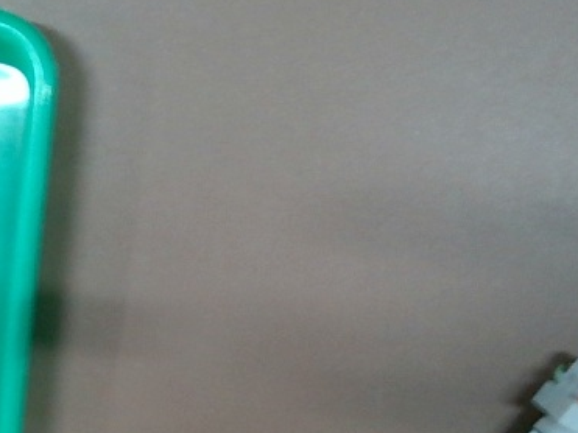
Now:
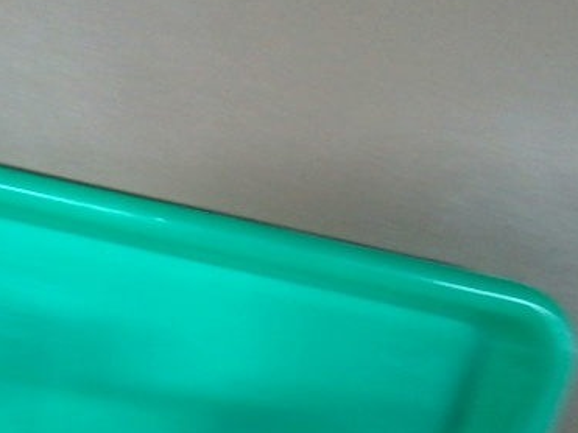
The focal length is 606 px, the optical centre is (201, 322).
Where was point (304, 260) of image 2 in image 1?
out of view
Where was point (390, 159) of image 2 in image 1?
out of view
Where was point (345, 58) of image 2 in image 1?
out of view
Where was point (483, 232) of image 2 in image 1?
out of view
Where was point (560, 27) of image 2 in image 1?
out of view
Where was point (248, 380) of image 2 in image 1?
out of view
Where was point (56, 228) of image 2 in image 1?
out of view
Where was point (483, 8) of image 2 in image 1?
out of view
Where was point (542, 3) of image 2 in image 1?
out of view
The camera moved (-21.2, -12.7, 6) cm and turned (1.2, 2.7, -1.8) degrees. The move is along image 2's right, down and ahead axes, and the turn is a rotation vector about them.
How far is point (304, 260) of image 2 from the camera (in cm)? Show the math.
In image 1: out of view, so can't triangulate
Estimated depth ≈ 21.0 cm
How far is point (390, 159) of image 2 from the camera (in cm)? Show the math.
In image 1: out of view, so can't triangulate
Estimated depth ≈ 22.2 cm
